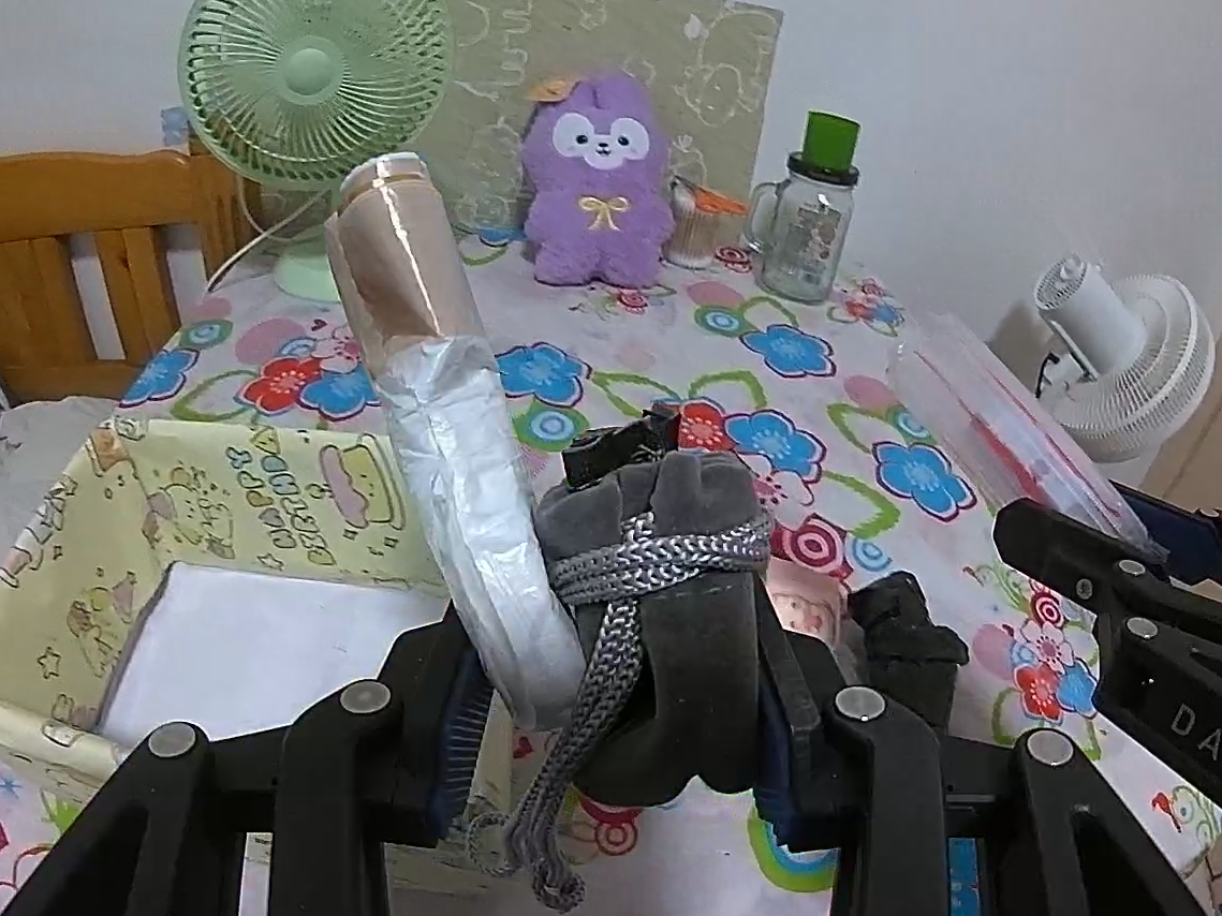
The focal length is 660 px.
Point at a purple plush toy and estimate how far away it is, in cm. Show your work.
Position in the image: (593, 187)
Opposite edges: (528, 183), (666, 179)
Size in pixels = sqrt((666 - 528)**2 + (183 - 179)**2) = 138 px
Real size ~ 13.3 cm
Distance from the camera = focal length * real size / size in pixels = 660 * 13.3 / 138 = 63.6 cm
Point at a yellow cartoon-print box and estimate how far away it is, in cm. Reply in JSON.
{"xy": [62, 610], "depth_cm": 18.9}
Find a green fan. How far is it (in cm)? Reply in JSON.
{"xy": [314, 85], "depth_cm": 39.8}
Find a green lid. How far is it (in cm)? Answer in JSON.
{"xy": [829, 142], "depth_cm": 55.8}
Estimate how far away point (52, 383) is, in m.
0.706
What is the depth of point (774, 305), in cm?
63.1
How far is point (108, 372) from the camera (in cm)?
71.7
